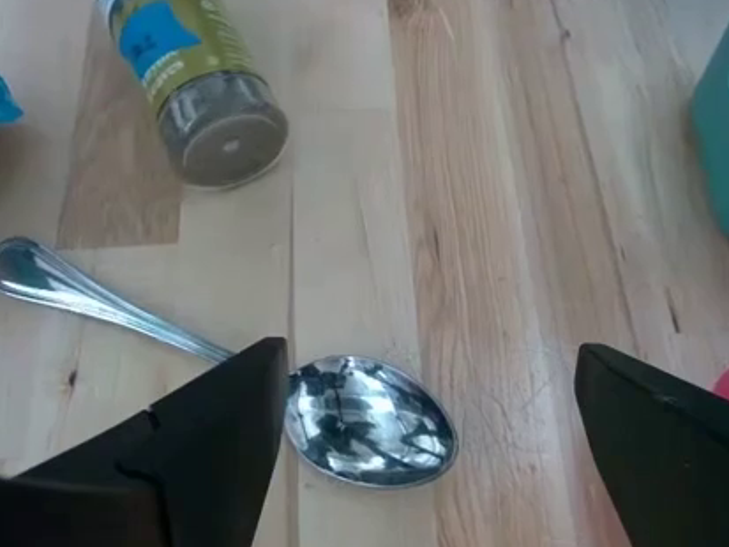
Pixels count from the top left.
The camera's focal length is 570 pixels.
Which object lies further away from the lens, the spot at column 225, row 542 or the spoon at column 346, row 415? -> spoon at column 346, row 415
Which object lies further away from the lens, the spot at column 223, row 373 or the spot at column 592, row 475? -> spot at column 592, row 475
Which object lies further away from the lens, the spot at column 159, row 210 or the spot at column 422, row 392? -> spot at column 159, row 210
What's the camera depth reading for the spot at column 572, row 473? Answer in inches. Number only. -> 7.3
